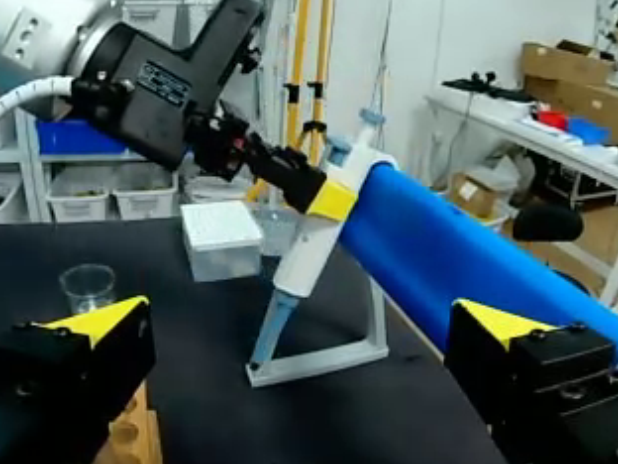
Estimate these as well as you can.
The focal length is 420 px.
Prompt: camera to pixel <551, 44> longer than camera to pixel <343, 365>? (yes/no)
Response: yes

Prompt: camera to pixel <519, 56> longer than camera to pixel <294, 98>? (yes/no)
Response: yes

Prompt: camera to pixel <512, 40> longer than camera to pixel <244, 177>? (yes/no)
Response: yes

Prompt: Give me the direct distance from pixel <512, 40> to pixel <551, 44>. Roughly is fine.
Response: 0.5 m

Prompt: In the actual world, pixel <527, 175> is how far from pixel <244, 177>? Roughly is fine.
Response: 2.0 m

